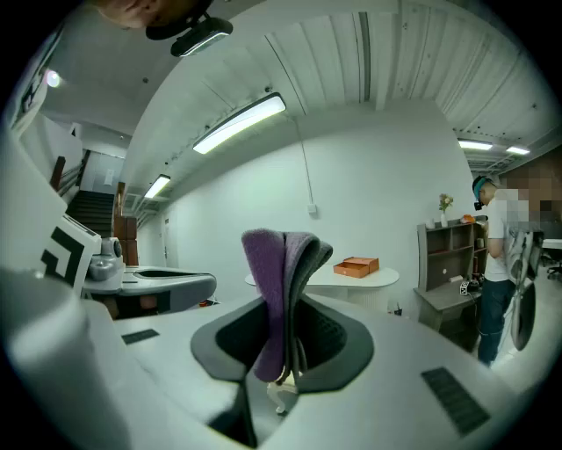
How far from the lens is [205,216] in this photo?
208.4cm

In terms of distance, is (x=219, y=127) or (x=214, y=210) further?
(x=214, y=210)

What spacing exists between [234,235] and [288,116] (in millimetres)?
1757

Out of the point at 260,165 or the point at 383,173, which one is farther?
the point at 260,165

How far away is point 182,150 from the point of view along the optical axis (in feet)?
5.44

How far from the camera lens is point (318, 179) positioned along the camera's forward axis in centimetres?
132.4

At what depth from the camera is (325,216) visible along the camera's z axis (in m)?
1.29

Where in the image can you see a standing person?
(500, 264)

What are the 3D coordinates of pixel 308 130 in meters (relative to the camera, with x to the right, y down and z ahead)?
(0.326, -1.178, 1.380)

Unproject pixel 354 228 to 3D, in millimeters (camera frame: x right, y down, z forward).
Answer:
(688, 12, 1165)

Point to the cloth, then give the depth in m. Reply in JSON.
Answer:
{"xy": [273, 290], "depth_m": 0.092}

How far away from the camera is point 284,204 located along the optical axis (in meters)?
1.48

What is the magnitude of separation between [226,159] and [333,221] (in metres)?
1.87

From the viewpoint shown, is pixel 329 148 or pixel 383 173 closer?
pixel 383 173

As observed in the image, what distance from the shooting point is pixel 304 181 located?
54.67 inches

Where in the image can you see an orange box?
(356,266)

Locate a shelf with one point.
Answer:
[448,255]

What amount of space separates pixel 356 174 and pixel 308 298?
1415 mm

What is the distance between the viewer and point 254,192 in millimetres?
1658

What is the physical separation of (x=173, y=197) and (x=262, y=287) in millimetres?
3864

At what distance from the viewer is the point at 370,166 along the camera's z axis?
1.10m
